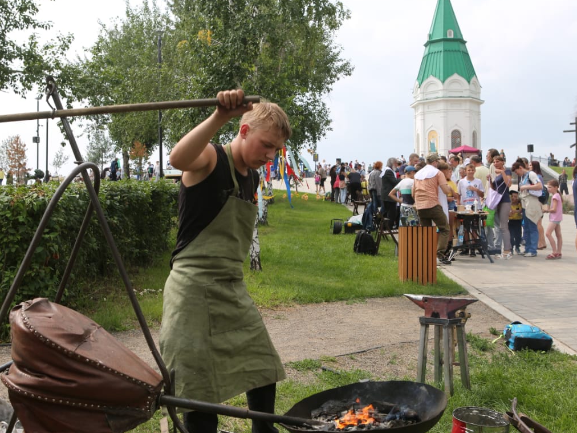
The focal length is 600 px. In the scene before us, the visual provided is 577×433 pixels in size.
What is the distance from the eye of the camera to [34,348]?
2.03 metres

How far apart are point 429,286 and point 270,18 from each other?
5825 millimetres

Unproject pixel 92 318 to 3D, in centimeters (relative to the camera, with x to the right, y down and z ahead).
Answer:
(-215, 111, 648)

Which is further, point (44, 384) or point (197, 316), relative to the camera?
point (197, 316)

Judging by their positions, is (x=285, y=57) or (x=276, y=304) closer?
(x=276, y=304)

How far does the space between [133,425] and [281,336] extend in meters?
4.31

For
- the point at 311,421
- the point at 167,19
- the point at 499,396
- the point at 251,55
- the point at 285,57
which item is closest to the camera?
the point at 311,421

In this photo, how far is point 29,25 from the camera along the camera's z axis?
14.2 metres

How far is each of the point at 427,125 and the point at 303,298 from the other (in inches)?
2334

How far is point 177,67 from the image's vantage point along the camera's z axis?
22.6 meters

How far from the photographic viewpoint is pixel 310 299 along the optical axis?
8.11 meters

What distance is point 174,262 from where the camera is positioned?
2880mm

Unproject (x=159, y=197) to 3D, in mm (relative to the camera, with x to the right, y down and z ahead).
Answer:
(-2194, -320, 10082)

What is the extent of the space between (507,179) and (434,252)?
3.95 meters

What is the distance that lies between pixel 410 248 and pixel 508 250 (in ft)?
14.1

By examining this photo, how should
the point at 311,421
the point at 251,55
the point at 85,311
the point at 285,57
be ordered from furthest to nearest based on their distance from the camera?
the point at 285,57 > the point at 251,55 > the point at 85,311 > the point at 311,421

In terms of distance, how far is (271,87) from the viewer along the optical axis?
1290 cm

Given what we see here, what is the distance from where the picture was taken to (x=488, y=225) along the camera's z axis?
12310 millimetres

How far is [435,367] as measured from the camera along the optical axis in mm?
4710

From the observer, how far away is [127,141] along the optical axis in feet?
101

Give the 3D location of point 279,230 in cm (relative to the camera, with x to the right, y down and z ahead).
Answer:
(-25, 38, 1664)

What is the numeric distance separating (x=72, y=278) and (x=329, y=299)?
133 inches

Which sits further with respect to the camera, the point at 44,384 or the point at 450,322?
the point at 450,322
